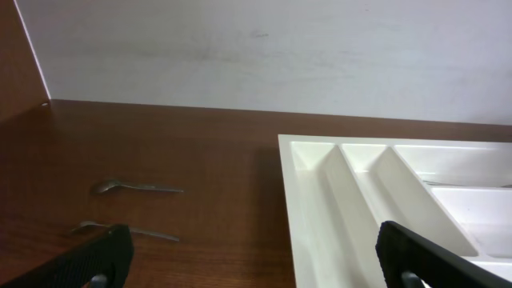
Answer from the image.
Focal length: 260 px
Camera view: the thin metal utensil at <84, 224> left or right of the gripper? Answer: left
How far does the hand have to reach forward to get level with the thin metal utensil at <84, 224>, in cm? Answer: 16.4 cm
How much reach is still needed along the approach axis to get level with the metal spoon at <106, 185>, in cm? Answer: 23.8 cm
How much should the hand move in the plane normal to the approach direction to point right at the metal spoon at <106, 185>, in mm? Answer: 218 mm left; 145 mm down
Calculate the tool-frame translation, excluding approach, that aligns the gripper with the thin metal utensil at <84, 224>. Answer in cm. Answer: 20.7 cm left; 15.0 cm down
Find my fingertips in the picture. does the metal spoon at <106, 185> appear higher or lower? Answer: higher
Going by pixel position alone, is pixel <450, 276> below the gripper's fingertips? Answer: yes
